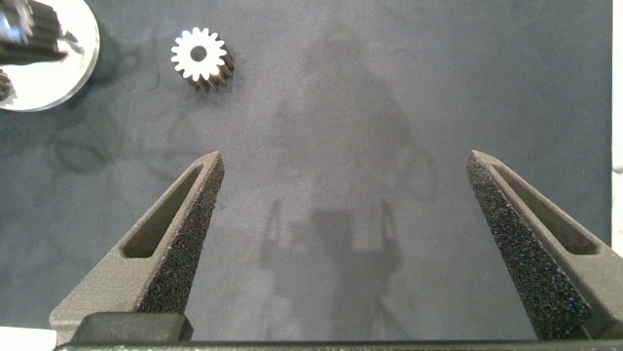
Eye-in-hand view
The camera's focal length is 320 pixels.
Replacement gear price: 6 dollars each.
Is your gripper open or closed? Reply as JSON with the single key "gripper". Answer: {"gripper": "open"}
Tell me the distance from the viewpoint to point (162, 16). Measure in mm. Answer: 318 mm
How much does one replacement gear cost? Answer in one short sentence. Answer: One replacement gear costs 6 dollars.
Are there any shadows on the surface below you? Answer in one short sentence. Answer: Yes, soft, dark shadows fall across the middle of the surface.
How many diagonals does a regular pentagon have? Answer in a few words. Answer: Five diagonals
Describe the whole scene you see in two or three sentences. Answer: Your two gripper fingers reach in from the left and right over a dark, flat surface. A small toothed gear stands on the surface toward the upper left, and a round white object with dark parts on it is cut off at the top-left corner. The rest of the surface is mostly empty, apart from shadows.
